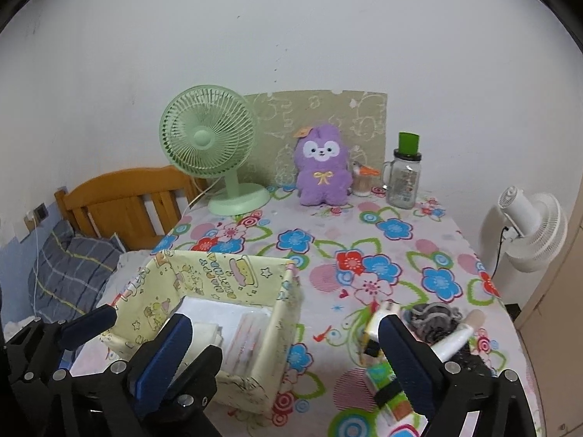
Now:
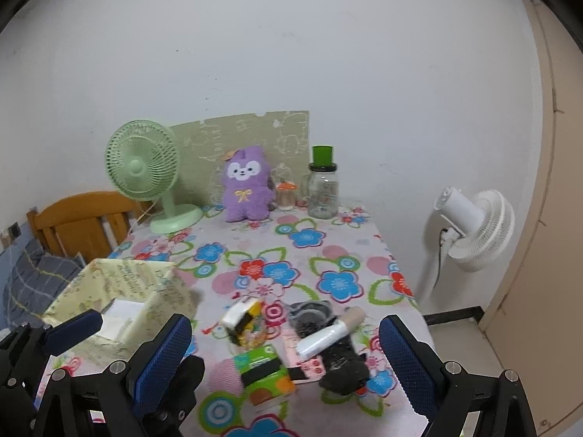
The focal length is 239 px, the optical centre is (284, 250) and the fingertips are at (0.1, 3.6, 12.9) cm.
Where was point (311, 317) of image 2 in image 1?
[441, 322]
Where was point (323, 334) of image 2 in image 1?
[452, 340]
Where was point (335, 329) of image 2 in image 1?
[464, 334]
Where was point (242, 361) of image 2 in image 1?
[379, 373]
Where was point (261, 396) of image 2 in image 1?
[404, 410]
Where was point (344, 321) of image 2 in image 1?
[472, 326]
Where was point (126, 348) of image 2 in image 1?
[261, 388]
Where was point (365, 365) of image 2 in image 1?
[487, 368]
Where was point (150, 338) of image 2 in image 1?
[277, 364]
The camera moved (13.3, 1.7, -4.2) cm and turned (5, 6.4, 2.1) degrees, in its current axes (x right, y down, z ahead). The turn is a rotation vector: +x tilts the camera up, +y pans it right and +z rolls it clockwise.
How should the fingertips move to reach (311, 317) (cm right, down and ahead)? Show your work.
Same point in image 1: (441, 322)
Lens distortion: too large to triangulate
Depth by eye ≈ 29.3 cm
Right of the camera ≈ 3.4 cm
Down from the camera ≈ 8.6 cm
From the fingertips = (right, down, depth) − fingertips = (3.4, 8.6, 29.3) − (0.1, 3.6, 12.9) = (3.3, 5.0, 16.4) cm
If I closed now, would that point be between the fingertips? no
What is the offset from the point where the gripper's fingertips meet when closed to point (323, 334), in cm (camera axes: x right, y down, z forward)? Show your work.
Same point in image 1: (452, 340)
Lens distortion: too large to triangulate
Depth by eye ≈ 26.2 cm
Right of the camera ≈ 4.5 cm
Down from the camera ≈ 9.8 cm
From the fingertips = (right, down, depth) − fingertips = (4.5, 9.8, 26.2) − (0.1, 3.6, 12.9) = (4.4, 6.2, 13.3) cm
If I closed now, would that point be between the fingertips? no
